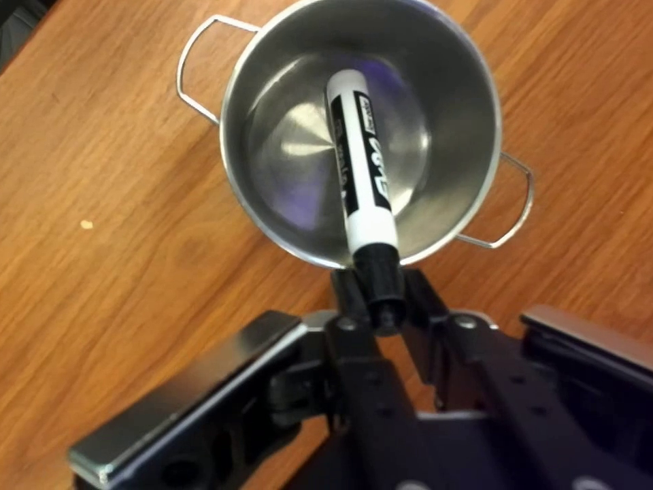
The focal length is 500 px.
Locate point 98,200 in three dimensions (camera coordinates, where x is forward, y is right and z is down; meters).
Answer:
(0.227, -0.106, -0.021)

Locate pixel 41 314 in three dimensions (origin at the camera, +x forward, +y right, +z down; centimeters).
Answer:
(22.9, -13.5, 3.3)

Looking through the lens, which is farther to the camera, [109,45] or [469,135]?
[109,45]

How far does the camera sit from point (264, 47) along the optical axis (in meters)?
0.172

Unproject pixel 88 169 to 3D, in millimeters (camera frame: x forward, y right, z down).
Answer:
(225, -110, -35)

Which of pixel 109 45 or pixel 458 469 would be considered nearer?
pixel 458 469

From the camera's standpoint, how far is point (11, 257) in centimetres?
22.5

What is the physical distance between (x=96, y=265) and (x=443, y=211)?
0.519 ft

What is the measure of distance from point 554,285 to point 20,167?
0.850 feet

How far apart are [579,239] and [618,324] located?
0.048 meters

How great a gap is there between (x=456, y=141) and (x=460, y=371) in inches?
4.31

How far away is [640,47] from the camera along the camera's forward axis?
9.45 inches

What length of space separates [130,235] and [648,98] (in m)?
0.251

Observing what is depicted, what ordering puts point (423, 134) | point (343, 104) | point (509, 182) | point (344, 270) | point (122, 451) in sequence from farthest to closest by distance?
point (509, 182)
point (423, 134)
point (343, 104)
point (344, 270)
point (122, 451)

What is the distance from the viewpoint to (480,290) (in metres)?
0.247

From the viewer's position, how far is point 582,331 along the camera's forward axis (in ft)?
0.411

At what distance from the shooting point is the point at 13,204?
0.223 m

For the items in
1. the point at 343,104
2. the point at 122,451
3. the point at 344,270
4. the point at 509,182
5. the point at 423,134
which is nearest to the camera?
the point at 122,451

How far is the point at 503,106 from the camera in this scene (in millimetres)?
238

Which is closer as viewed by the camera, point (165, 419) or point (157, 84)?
point (165, 419)

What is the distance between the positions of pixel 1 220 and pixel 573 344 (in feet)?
0.771

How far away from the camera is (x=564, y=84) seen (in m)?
0.239

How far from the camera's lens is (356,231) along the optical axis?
163 mm
